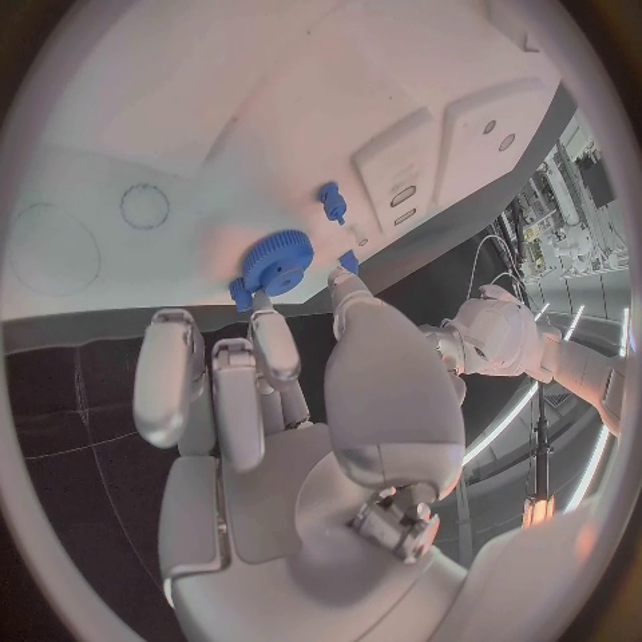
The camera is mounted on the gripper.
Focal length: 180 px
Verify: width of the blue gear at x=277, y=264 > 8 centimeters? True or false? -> False.
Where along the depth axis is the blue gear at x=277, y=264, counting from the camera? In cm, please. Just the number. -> 12.9
